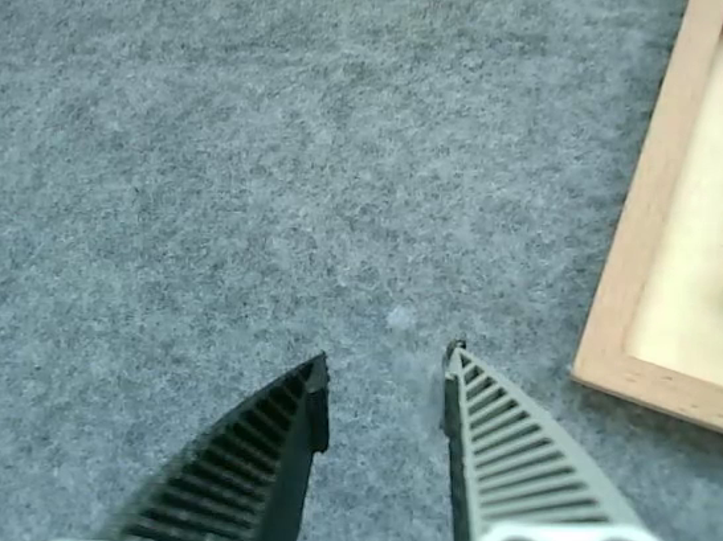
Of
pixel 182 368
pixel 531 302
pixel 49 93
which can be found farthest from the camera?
pixel 49 93

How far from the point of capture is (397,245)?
174 millimetres

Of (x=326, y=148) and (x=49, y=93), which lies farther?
(x=49, y=93)

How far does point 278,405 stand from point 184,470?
0.078 feet

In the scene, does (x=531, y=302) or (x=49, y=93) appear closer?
(x=531, y=302)

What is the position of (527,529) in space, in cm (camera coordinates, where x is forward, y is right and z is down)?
(7.8, 2.2, 3.4)

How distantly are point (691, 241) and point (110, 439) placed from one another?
172mm

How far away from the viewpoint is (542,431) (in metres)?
0.099

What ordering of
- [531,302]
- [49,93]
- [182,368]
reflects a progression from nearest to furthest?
[531,302] < [182,368] < [49,93]

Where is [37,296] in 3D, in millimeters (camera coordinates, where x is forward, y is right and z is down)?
(204, -110, 9)

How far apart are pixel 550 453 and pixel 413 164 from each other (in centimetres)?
10.5

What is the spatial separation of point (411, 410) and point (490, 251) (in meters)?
0.049

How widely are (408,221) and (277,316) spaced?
4.8 centimetres

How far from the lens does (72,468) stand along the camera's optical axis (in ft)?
0.597

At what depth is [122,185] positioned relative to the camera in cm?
20.8

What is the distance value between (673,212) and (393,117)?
3.28 inches

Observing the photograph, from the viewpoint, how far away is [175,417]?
17.8 centimetres

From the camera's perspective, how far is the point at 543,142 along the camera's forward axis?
171mm

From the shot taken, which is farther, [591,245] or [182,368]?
[182,368]

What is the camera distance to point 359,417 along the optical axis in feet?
0.531

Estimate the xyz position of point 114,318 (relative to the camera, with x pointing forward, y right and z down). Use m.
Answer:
(0.193, -0.080, 0.015)

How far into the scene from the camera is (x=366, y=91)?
0.629 ft

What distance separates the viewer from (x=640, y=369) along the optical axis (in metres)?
0.140
